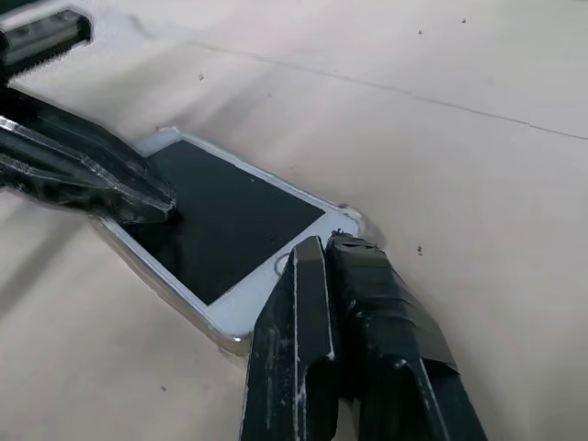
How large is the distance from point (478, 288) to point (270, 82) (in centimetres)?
15.6

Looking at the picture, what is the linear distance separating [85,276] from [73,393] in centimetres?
3.9

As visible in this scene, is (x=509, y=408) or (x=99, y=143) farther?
(x=99, y=143)

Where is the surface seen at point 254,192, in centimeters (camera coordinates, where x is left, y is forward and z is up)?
(1.2, 13.1, 1.0)

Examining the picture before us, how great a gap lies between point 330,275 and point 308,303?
0.51 inches

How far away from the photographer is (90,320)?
11.3cm

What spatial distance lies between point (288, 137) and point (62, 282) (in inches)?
4.15

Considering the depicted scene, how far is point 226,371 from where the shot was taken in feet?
0.309

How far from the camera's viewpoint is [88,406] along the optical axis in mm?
96

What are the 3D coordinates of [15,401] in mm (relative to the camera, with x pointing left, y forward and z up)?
(76, 100, -51)

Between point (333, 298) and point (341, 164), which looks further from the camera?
point (341, 164)

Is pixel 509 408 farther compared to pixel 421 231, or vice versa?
pixel 421 231

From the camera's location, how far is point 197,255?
0.368 feet

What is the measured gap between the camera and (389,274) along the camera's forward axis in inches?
2.82

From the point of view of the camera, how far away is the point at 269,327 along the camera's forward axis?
0.206 feet

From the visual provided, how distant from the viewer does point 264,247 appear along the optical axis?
11.2cm

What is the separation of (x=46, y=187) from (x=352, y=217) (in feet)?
0.310

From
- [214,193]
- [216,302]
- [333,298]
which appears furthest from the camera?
[214,193]

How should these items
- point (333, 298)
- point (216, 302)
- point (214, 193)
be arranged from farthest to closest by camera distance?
point (214, 193)
point (216, 302)
point (333, 298)

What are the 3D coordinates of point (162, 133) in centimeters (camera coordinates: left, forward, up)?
(6.0, 17.1, 4.1)

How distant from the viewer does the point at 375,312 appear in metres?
0.062

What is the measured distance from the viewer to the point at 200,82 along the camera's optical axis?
8.55 inches

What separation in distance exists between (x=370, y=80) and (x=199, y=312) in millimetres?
149
